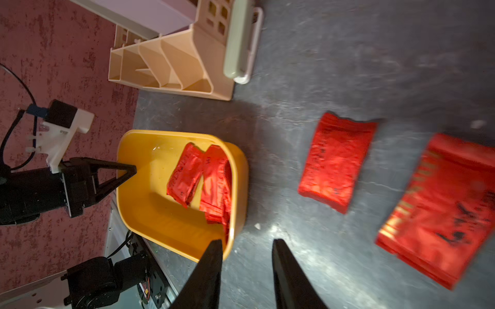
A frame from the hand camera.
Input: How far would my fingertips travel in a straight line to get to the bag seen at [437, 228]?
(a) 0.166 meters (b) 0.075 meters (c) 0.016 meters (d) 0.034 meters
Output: (a)
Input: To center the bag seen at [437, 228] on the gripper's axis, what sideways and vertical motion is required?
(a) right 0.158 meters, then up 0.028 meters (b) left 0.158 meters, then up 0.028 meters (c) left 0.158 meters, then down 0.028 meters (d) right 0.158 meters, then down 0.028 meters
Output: (d)
